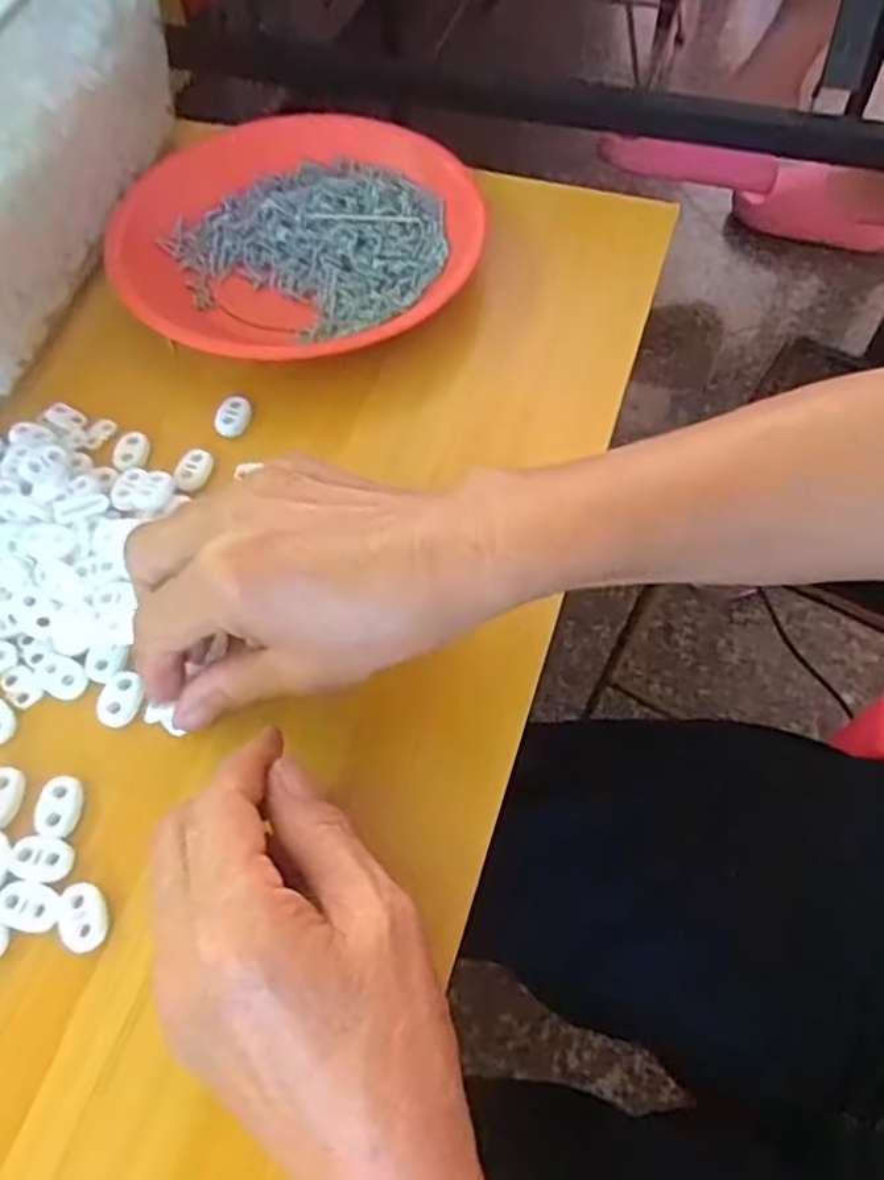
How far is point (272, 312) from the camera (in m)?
0.44
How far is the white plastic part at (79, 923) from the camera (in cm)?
29.0
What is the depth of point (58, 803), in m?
0.31
